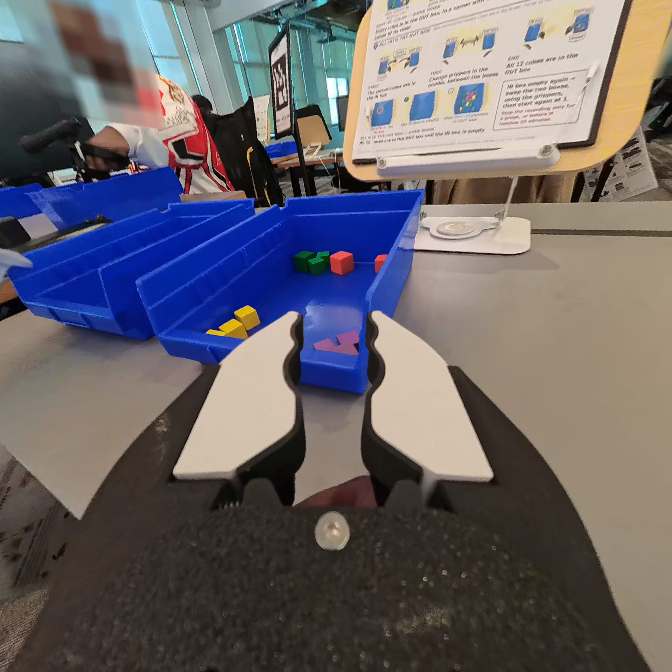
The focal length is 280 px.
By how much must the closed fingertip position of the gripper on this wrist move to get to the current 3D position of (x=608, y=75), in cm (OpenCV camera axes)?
(28.4, -26.2, 15.0)

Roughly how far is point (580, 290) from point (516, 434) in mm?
347

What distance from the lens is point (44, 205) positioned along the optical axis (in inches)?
27.44

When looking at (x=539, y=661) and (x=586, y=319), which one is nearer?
(x=539, y=661)

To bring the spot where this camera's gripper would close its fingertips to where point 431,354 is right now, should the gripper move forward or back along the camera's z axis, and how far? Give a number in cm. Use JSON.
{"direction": "back", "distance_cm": 4.5}

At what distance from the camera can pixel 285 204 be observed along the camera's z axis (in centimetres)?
44.4

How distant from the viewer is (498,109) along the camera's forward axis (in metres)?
0.34

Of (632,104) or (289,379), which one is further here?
(632,104)

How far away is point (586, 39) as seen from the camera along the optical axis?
29.7 cm

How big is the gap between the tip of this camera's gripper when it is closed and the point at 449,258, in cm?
35.3

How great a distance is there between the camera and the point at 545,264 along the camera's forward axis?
37.7 cm

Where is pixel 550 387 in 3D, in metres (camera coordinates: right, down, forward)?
(0.170, 0.041, 0.224)

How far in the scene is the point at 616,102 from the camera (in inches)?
11.55

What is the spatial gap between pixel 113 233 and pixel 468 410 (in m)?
0.61

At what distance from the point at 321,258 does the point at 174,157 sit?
948 mm

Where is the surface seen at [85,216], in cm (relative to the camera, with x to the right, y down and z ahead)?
(-59.3, -28.4, 66.9)

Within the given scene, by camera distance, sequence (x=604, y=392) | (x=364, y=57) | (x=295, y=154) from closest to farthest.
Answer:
1. (x=604, y=392)
2. (x=364, y=57)
3. (x=295, y=154)

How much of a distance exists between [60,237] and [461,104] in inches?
28.64

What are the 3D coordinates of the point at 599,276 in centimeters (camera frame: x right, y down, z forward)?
(31.4, -7.1, 33.6)

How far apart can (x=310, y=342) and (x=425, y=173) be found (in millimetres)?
279

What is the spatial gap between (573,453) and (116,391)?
0.40m

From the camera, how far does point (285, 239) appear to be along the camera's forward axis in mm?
441

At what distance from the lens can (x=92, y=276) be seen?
1.484 ft

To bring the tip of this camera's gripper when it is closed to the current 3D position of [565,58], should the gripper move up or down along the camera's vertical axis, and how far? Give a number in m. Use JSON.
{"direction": "up", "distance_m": 0.291}

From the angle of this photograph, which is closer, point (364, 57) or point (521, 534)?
point (521, 534)

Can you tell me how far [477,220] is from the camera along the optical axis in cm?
52.6

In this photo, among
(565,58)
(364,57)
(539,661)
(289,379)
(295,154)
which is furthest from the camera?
(295,154)
